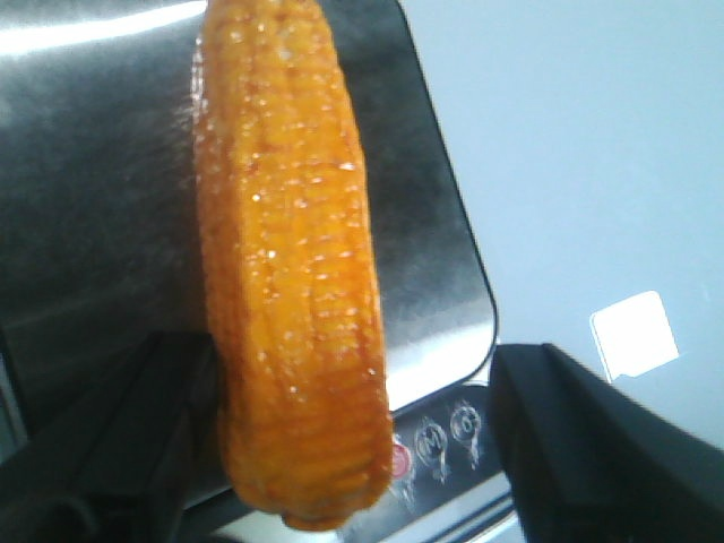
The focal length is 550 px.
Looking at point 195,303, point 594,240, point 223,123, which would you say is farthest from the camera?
point 594,240

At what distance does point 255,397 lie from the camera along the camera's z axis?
115 millimetres

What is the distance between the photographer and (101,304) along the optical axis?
141mm

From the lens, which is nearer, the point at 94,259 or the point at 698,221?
the point at 94,259

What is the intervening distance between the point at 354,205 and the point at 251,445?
0.184 feet

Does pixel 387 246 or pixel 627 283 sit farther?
pixel 627 283

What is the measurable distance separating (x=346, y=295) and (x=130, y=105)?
0.267 ft

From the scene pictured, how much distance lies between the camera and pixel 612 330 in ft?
0.841

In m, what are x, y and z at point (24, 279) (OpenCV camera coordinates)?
(-0.082, 0.008, 0.135)

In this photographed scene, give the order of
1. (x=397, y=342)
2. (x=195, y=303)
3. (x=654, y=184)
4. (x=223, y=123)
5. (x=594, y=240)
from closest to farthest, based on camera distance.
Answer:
(x=223, y=123) → (x=195, y=303) → (x=397, y=342) → (x=594, y=240) → (x=654, y=184)

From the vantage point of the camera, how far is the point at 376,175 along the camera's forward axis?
0.177 metres

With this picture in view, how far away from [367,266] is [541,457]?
0.058m

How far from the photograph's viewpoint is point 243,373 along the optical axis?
0.116m

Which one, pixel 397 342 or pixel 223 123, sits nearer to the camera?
pixel 223 123

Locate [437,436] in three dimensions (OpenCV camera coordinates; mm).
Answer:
(25, 64, 188)

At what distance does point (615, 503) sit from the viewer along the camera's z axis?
73 mm

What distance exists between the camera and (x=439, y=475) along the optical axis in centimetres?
18.7

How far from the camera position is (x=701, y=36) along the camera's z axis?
1.031 ft

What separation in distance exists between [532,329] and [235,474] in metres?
0.158

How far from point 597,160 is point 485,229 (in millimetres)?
76

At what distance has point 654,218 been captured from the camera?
279 millimetres

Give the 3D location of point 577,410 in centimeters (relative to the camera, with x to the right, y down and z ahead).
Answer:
(3.4, 2.6, 8.9)

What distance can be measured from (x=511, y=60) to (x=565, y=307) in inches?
4.53
